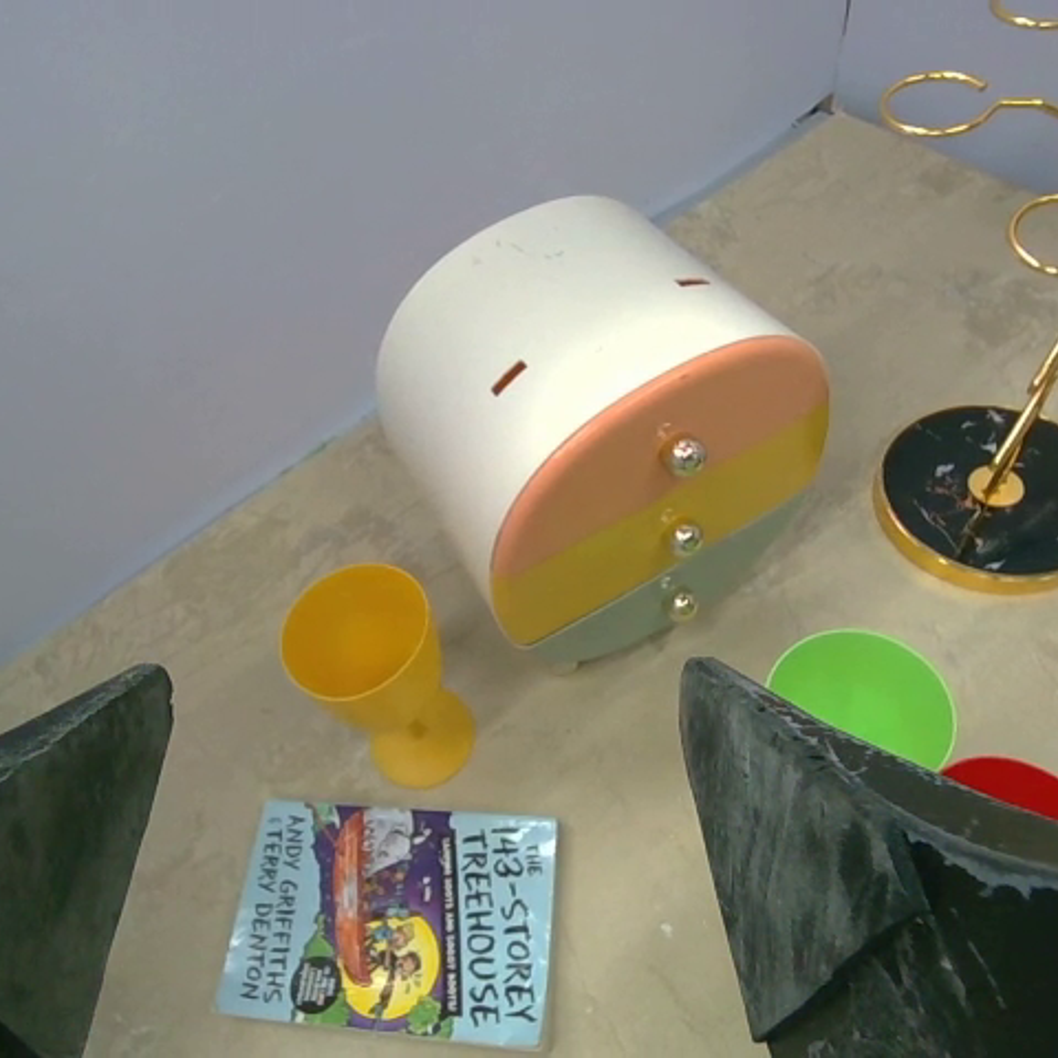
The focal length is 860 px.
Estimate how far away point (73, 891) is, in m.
0.110
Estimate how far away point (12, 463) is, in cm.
61.9
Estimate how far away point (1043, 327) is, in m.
0.702
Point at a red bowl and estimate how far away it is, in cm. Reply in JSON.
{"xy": [1010, 781], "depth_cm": 36.9}
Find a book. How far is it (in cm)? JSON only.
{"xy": [386, 920], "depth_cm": 52.1}
